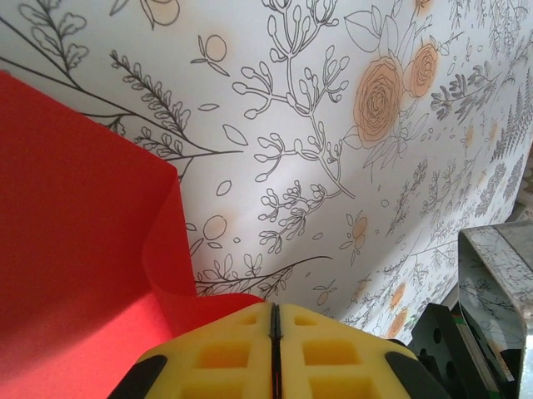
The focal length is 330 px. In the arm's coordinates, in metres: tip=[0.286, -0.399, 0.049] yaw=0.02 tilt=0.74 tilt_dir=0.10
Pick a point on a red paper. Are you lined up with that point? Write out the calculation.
Red paper: pixel (97, 280)
Spot straight below the gripper: (215, 272)
Offset right in the picture: about -0.037 m
Offset up in the picture: about 0.017 m (as if seen from straight overhead; perspective puts the point's pixel below the landing spot)
Picture right, in the arm's axes = (cos(yaw), sin(yaw)) = (cos(0.02), sin(0.02)) = (1.000, 0.020)
Picture up, in the arm's axes = (-sin(yaw), cos(yaw)) = (-0.020, 1.000)
Move = offset right * picture right + offset up * picture up = -0.037 * (1.000, 0.020) + 0.017 * (-0.020, 1.000) = (-0.037, 0.016) m
New position = tip + move = (0.286, -0.399) + (-0.037, 0.016) = (0.249, -0.383) m
Distance to move = sqrt((-0.037)^2 + 0.016^2) = 0.040 m
Lined up (within 0.02 m)? 0.040 >= 0.02, so no
